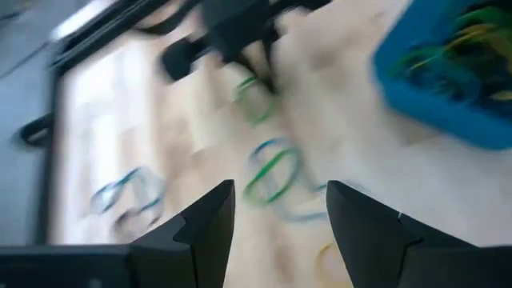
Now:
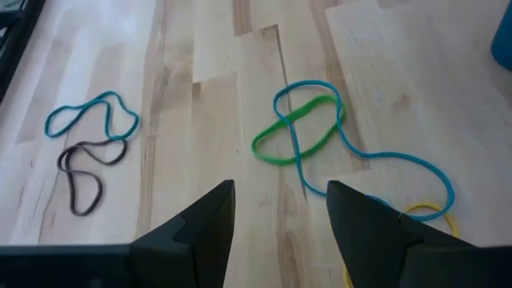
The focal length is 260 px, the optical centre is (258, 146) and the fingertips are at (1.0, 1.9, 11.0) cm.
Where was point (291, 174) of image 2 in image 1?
[271, 210]
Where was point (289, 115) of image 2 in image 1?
[264, 167]
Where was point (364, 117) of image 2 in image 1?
[312, 158]
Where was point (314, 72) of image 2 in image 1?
[275, 131]
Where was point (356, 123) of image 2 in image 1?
[309, 164]
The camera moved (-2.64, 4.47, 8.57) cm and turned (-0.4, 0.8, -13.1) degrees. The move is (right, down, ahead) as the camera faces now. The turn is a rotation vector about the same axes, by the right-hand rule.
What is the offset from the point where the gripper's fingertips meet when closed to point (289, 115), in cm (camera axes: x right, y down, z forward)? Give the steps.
In image 1: (264, 167)
Lens distortion: small
Corrected for the turn = (264, 167) rotated by (0.4, -0.8, 13.1) degrees = (256, 166)
Parallax in y = 166 - 115 = 51 px
Pixels from centre = 166 - 146 = 20 px
Depth = (focal length × move down - pixels from centre × move ahead) / parallax = (260 × 4.47 - 20 × 8.57) / 51 = (1162.2 - 171.4) / 51 = 990.8 / 51 = 19.4 cm
Right of the camera = (x - centre x) × depth / focal length = (289 - 258) × 19.4 / 260 = 2.3 cm
Down from the camera = (y - centre y) × depth / focal length = (115 - 146) × 19.4 / 260 = -2.3 cm
Offset = (right, down, depth) - fingertips = (2.3, -2.3, 19.4) - (1.0, 1.9, 11.0) = (1.3, -4.2, 8.4) cm
Would the fingertips close on that exact spot? no
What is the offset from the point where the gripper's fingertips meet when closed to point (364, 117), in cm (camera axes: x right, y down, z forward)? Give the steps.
In image 1: (312, 158)
Lens distortion: small
Corrected for the turn = (312, 158) rotated by (0.4, -0.8, 13.1) degrees = (304, 168)
Parallax in x = 304 - 364 = -60 px
Pixels from centre = 304 - 258 = 46 px
Depth = (focal length × move right - pixels from centre × move ahead) / parallax = (260 × (-2.64) - 46 × 8.57) / (-60) = (-686.4 - 394.22) / (-60) = -1080.62 / (-60) = 18.0 cm
Right of the camera = (x - centre x) × depth / focal length = (364 - 258) × 18.0 / 260 = 7.3 cm
Down from the camera = (y - centre y) × depth / focal length = (117 - 146) × 18.0 / 260 = -2.0 cm
Offset = (right, down, depth) - fingertips = (7.3, -2.0, 18.0) - (1.0, 1.9, 11.0) = (6.3, -3.9, 7.0) cm
Would the fingertips close on that exact spot? no
